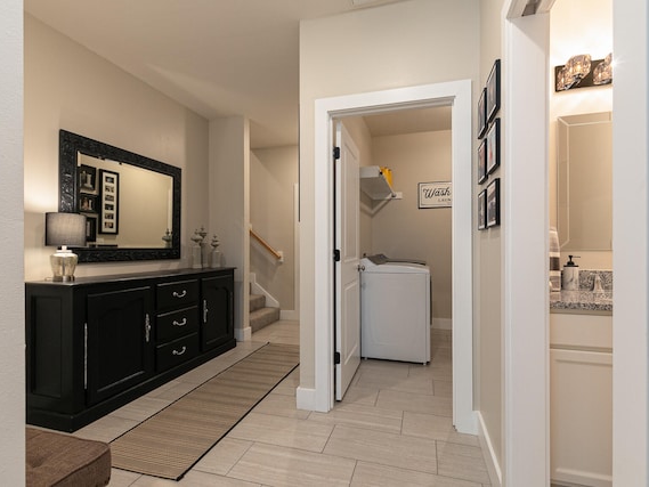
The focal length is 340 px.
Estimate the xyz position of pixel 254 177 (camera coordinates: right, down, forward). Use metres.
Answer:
(-1.13, -1.08, 5.50)

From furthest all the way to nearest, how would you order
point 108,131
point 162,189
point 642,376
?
1. point 162,189
2. point 108,131
3. point 642,376

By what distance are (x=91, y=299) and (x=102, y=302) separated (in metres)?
0.08

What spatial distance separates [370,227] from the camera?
483 cm

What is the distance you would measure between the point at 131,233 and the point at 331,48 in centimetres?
240

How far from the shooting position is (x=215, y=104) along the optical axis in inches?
150

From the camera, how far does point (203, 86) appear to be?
3386 millimetres

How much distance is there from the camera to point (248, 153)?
4228mm

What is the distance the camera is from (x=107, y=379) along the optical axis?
2325 millimetres

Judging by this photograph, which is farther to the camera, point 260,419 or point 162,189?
point 162,189

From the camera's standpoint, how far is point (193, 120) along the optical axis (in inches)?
157

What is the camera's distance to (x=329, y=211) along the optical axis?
2.31 metres

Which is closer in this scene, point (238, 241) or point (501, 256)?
point (501, 256)

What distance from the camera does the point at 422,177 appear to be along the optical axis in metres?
4.70

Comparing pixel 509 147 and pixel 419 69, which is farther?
pixel 419 69

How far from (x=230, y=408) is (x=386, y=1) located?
9.57 feet

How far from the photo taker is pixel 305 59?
2389 millimetres

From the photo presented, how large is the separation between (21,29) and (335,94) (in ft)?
6.16

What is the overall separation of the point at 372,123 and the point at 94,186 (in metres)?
3.16

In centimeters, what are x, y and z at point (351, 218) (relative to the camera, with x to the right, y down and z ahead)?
(23, -21, 282)

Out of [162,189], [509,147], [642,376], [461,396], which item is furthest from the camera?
[162,189]

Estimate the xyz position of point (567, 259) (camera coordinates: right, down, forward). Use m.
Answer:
(1.42, 0.09, 1.97)

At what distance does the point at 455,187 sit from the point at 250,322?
10.6 ft
